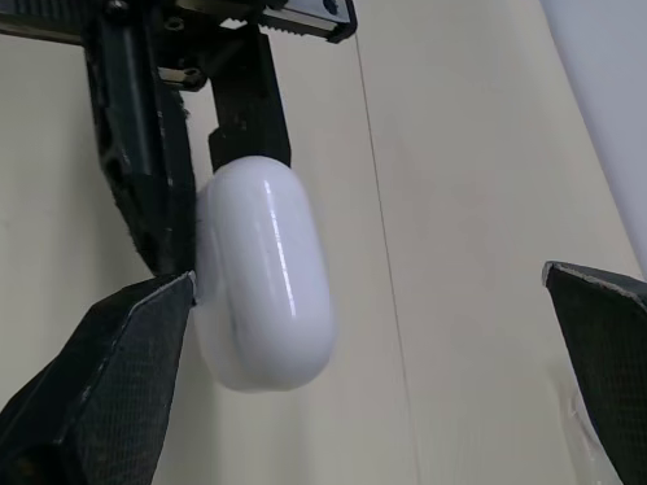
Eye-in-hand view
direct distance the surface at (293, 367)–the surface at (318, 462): 17.1 centimeters
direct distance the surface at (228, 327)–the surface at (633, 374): 7.3 centimeters
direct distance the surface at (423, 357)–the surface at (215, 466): 15.4 centimeters
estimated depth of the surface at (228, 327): 10.7 centimeters
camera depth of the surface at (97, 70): 11.9 centimeters
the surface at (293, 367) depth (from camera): 10.2 centimeters
